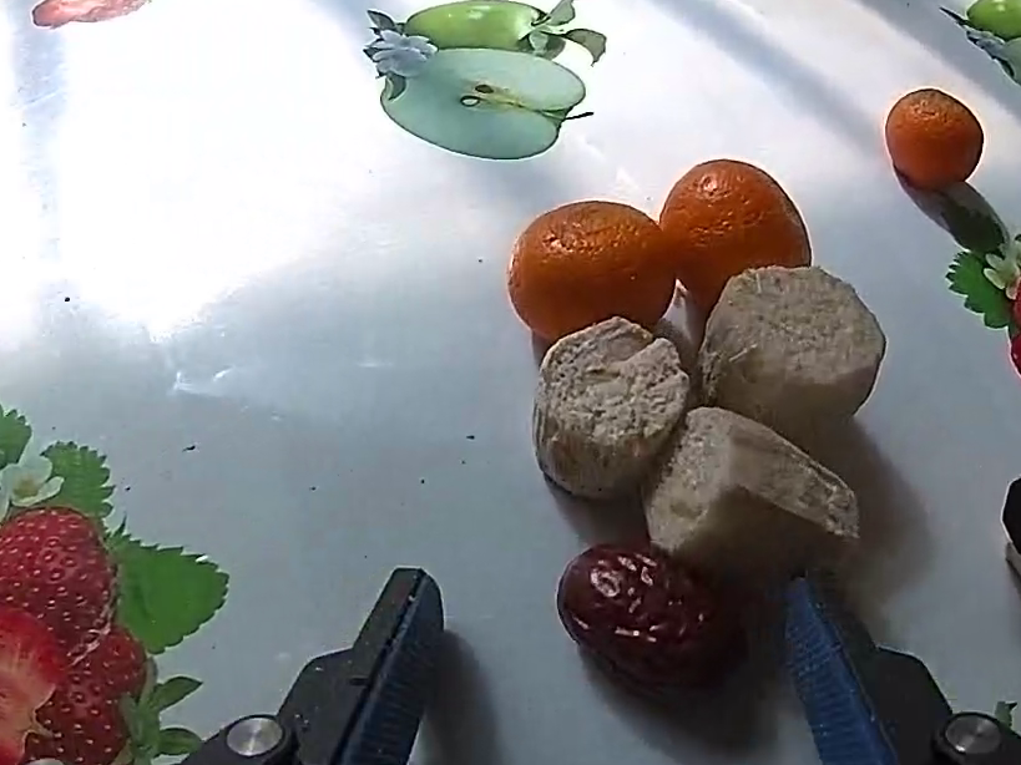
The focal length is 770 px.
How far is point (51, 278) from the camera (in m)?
0.147
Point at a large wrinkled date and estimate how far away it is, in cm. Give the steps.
Location: (635, 609)
Edges: (576, 557), (718, 679)
Apparent size = √((718 − 576)² + (679 − 557)²) = 187 px
True size ≈ 3.1 cm
Depth = focal length × true size / apparent size = 770 × 3.1 / 187 = 12.8 cm
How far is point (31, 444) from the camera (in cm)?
12.4
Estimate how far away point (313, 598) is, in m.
0.122
